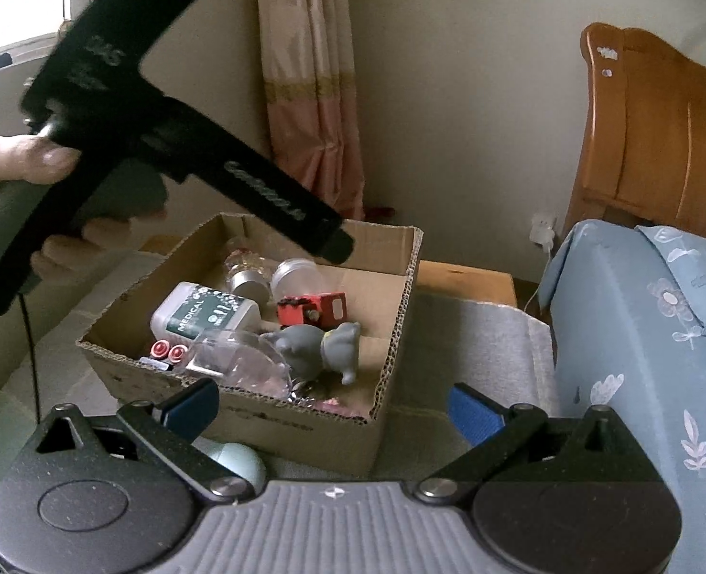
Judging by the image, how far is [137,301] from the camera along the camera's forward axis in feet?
0.98

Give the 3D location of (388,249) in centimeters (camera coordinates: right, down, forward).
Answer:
(4.0, -4.2, 39.4)

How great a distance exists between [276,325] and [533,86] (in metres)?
1.05

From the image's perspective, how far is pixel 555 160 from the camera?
96.8 centimetres

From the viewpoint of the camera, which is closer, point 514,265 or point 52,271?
point 52,271

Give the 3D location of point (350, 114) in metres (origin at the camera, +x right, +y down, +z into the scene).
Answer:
(-0.004, -0.463, 0.874)

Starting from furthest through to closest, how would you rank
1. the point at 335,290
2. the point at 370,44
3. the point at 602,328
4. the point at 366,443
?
1. the point at 370,44
2. the point at 602,328
3. the point at 335,290
4. the point at 366,443

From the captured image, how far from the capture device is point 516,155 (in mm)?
1008

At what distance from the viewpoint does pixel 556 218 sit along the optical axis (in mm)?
1076

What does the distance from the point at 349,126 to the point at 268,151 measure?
9.49 inches

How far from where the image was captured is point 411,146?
1098 millimetres

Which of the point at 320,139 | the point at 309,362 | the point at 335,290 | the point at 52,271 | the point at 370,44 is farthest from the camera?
the point at 370,44

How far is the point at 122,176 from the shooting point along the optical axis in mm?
119

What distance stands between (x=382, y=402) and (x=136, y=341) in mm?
250

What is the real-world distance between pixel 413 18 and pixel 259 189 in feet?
3.58

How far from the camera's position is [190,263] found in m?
0.38

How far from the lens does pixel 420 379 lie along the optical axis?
30.4 cm

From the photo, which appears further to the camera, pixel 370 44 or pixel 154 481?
pixel 370 44

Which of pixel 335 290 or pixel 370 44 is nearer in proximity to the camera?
pixel 335 290

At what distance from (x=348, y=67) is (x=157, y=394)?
0.88 metres

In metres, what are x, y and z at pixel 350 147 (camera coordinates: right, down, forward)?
(-0.005, -0.385, 0.929)

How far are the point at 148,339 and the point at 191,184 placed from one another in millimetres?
469

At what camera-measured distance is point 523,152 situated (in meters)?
0.99
